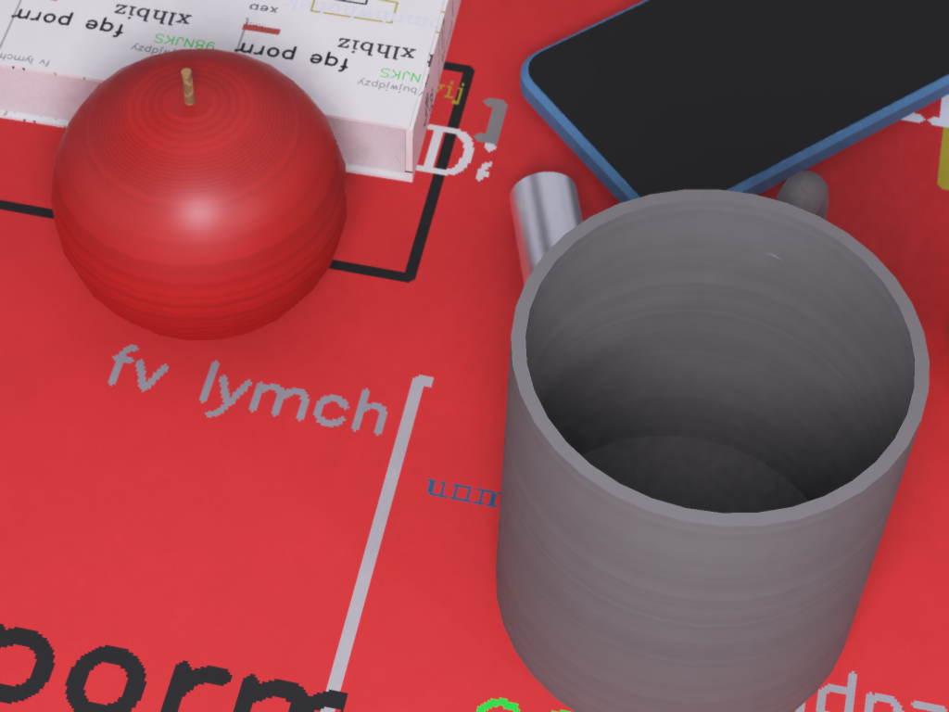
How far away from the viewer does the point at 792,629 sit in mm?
462

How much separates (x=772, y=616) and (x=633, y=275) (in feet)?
0.28

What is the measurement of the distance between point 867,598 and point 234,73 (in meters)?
0.20

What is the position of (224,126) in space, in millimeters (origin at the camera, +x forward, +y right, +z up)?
(517, -60, 55)

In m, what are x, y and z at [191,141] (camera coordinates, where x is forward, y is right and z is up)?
(0.514, -0.067, 0.051)

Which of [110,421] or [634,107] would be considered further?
[634,107]

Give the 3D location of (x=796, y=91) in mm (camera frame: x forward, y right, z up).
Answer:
(609, 91, 75)

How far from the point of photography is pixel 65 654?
1.663ft

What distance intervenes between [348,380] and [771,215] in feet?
0.44

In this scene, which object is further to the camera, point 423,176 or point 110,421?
point 423,176

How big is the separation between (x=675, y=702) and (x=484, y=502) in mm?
80

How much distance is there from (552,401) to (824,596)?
3.31 inches

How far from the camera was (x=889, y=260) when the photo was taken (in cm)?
58.4

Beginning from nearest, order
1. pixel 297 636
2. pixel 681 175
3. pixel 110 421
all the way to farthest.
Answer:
pixel 297 636, pixel 110 421, pixel 681 175

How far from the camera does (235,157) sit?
1.687ft

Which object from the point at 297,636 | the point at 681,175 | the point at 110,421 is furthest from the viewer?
the point at 681,175

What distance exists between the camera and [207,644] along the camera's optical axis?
510 millimetres

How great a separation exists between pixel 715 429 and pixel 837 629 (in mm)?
73

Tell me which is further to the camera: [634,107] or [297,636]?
[634,107]

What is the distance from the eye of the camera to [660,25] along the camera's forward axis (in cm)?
62.3

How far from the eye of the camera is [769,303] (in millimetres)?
493

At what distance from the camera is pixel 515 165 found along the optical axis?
60.1 centimetres

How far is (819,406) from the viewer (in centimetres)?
50.6
